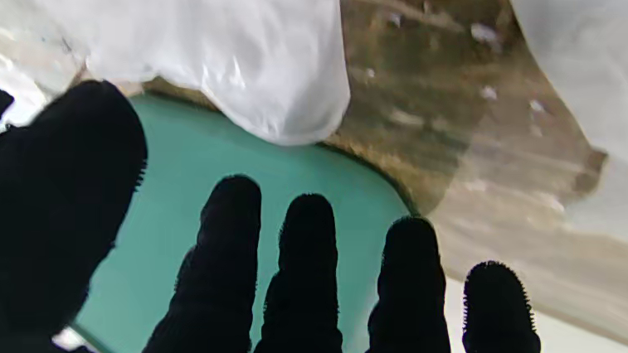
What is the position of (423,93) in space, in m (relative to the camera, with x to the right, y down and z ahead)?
(0.035, -0.027, 0.152)

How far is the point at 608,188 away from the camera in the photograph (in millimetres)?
156

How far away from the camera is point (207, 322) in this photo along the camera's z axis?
9.7 cm

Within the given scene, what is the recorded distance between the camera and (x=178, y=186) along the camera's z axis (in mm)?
259

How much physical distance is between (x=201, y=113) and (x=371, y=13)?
0.176 meters

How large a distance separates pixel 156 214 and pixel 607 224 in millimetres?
214

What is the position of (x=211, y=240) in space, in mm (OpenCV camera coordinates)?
(-26, 16, 114)

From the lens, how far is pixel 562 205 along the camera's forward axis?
0.188 m

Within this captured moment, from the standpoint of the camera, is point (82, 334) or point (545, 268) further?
point (545, 268)

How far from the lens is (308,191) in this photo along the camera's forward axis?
0.234m

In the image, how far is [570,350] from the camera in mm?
482

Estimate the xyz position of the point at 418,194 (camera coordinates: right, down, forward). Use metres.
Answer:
(0.059, 0.010, 0.268)

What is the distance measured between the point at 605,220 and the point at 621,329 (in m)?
0.265

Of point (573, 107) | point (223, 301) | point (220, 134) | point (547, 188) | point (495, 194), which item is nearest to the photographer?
point (223, 301)

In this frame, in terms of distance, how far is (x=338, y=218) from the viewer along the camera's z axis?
22.9 cm

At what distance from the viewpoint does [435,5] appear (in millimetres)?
109

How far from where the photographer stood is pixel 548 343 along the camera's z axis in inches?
19.25

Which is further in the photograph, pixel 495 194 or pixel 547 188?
pixel 495 194

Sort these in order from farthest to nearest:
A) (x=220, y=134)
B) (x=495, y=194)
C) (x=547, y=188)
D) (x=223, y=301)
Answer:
(x=220, y=134) → (x=495, y=194) → (x=547, y=188) → (x=223, y=301)

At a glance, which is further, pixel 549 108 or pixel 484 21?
pixel 549 108

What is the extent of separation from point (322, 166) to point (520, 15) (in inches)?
5.75

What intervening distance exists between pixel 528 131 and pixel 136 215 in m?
0.208

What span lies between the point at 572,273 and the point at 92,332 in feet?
0.909
